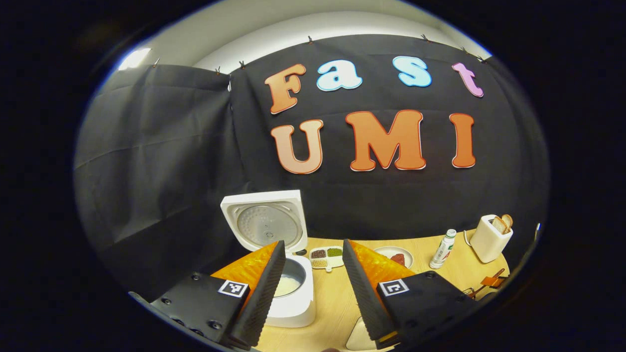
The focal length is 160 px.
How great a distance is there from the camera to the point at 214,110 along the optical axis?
84.9cm

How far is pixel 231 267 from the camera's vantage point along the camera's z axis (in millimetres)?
85

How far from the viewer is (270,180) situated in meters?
1.006

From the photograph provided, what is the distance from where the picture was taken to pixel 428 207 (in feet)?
1.885

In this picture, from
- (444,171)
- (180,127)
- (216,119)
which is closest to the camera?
(444,171)

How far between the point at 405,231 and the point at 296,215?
1.886 feet

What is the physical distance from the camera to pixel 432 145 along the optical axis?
21.01 inches

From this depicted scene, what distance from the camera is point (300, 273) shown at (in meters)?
0.425

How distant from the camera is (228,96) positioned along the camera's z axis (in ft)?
3.189

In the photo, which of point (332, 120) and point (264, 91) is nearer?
point (332, 120)

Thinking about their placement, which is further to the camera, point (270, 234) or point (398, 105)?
point (398, 105)

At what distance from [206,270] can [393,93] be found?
1.421 meters

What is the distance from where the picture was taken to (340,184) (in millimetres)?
749

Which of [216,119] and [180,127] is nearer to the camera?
[180,127]

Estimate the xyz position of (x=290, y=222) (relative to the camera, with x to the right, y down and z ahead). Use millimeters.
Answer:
(-63, 149, 429)

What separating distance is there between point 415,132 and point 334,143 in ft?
1.238

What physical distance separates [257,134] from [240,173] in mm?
328

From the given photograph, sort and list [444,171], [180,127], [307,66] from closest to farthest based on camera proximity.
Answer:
[444,171]
[180,127]
[307,66]

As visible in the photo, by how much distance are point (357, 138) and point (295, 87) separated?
493 millimetres

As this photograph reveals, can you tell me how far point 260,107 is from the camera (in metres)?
0.916

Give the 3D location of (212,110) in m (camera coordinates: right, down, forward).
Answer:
(-0.672, -0.508, 0.833)

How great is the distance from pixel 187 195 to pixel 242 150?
21.17 inches

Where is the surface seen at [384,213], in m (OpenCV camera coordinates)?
(0.334, 0.197, 0.673)
